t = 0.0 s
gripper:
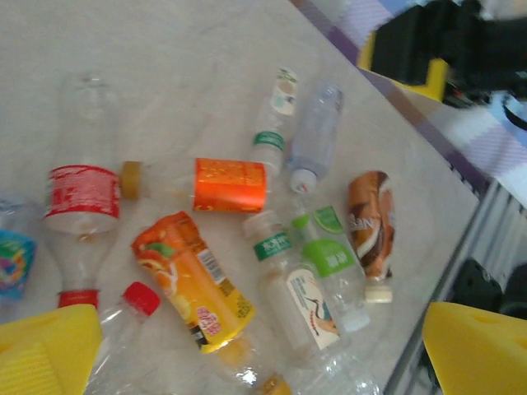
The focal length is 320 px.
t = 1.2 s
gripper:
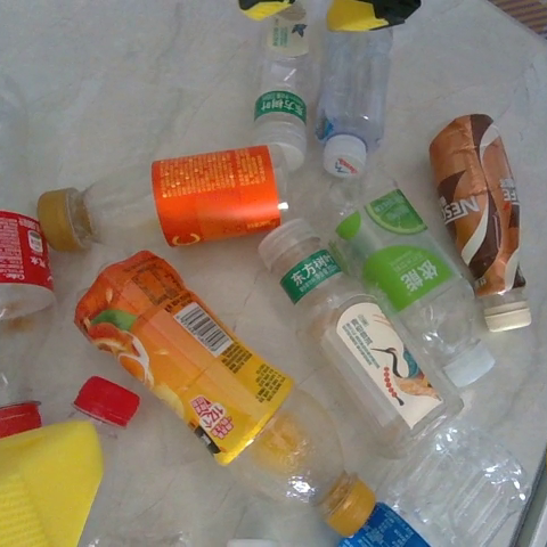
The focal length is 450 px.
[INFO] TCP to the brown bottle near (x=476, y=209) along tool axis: 24.7 cm
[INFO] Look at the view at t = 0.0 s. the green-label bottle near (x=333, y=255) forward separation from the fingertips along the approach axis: 22.2 cm
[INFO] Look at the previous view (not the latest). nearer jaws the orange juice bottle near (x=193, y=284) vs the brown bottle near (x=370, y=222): the orange juice bottle
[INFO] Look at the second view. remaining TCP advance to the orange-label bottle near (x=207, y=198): 20.4 cm
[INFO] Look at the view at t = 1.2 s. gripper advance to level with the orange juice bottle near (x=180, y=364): 12.8 cm
